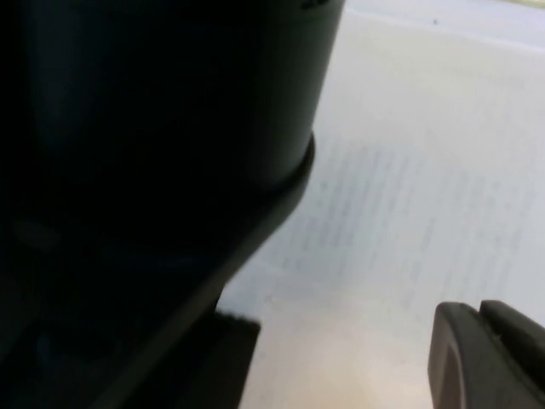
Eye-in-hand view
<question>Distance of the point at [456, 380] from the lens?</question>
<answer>about 9.3cm</answer>
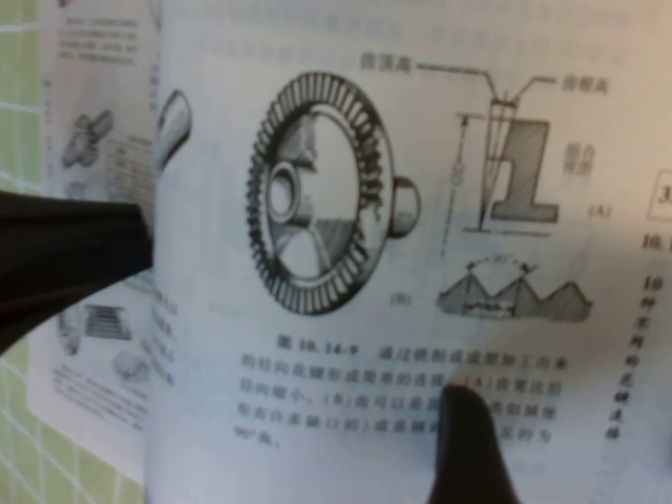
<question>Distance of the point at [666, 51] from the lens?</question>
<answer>about 10.3cm</answer>
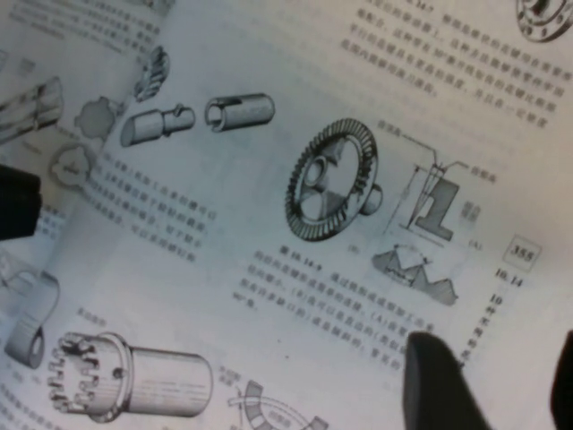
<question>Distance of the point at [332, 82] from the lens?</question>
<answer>about 16.7cm</answer>
